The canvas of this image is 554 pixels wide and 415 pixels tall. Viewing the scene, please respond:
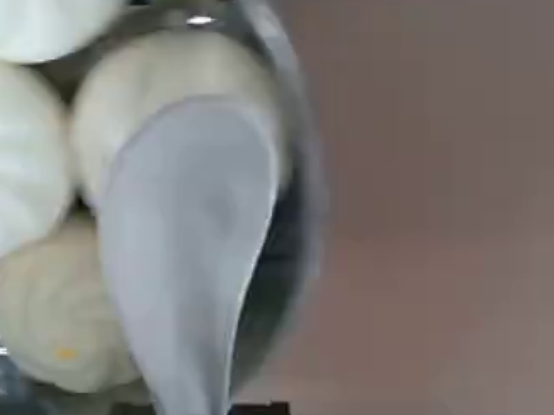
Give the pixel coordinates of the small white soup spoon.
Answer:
(177, 259)

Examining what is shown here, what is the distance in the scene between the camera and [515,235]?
0.474 m

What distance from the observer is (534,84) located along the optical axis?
0.412 metres

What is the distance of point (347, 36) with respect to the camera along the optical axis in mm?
382

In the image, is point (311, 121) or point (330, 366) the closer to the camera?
point (311, 121)

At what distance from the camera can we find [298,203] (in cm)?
19.9

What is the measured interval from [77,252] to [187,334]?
12.0 centimetres

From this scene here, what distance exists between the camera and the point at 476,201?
0.455 m

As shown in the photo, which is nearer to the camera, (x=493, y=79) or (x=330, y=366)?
(x=493, y=79)

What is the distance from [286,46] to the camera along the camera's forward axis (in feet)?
0.542

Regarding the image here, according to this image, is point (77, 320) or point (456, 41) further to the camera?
point (456, 41)

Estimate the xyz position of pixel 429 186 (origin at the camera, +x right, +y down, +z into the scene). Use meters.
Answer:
(0.100, -0.014, 0.443)

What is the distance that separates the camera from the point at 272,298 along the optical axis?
0.221m

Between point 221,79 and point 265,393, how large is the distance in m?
0.377

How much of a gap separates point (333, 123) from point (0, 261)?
0.228 meters

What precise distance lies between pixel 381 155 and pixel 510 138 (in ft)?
0.275

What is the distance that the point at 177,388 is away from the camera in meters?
0.136

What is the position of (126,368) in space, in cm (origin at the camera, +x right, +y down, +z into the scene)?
(-6.1, 6.5, 26.0)
